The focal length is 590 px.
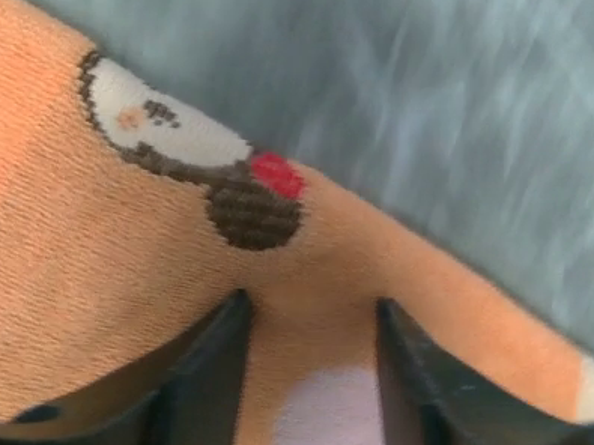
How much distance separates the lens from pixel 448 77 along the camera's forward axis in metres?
0.15

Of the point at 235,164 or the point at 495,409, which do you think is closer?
the point at 495,409

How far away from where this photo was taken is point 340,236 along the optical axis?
14.2 centimetres

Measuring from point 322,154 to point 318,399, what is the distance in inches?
2.45

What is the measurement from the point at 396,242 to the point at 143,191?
62 mm

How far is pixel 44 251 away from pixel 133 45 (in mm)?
50

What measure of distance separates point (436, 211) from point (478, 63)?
40mm

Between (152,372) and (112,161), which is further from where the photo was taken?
(112,161)

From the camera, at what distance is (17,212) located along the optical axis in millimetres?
129

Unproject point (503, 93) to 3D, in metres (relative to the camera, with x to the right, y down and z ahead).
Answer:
(0.054, -0.034, 0.153)

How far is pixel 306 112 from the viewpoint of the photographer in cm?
14.5

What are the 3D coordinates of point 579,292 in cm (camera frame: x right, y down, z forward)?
(8.5, 2.1, 17.1)

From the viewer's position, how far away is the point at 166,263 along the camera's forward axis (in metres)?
0.14

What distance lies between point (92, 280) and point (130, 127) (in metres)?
0.04

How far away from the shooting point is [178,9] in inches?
5.32

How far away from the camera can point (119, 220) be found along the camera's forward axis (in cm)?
13.3

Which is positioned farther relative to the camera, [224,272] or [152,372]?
[224,272]

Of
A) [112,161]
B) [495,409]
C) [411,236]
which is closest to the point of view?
[495,409]

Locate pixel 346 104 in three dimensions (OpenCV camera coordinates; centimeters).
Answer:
(1.2, -2.9, 14.6)

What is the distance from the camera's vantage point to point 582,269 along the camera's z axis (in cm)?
16.9

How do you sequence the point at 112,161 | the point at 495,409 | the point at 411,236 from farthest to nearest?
the point at 411,236 → the point at 112,161 → the point at 495,409

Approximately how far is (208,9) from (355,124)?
44 mm

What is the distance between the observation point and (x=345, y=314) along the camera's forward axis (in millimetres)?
147
